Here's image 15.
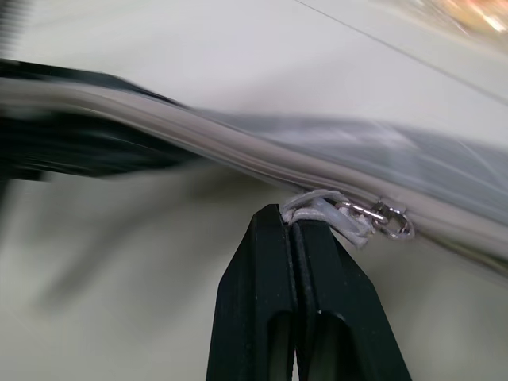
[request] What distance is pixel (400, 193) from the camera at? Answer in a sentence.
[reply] The distance between the lens and pixel (400, 193) is 3.3 inches.
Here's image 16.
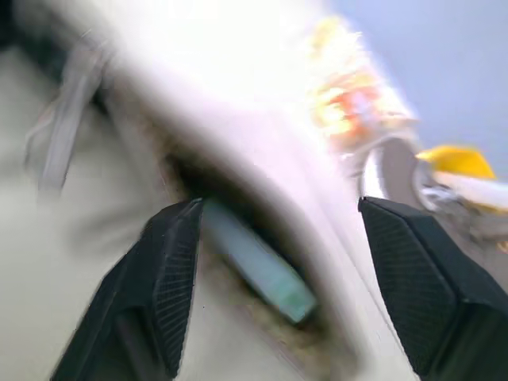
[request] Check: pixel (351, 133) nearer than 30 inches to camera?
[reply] yes
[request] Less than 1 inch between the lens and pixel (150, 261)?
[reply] no
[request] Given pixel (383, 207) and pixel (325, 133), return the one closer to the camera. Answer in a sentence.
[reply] Comparing pixel (383, 207) and pixel (325, 133), the smaller distance from the camera belongs to pixel (383, 207).
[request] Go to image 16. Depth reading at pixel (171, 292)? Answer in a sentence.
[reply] From where the picture was taken, pixel (171, 292) is about 2.7 inches away.
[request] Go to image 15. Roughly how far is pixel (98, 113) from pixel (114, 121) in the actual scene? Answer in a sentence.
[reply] The vector from pixel (98, 113) to pixel (114, 121) has a length of 0.2 inches.
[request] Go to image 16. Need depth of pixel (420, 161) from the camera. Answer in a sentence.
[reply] The distance between the camera and pixel (420, 161) comes out to 14.8 inches.
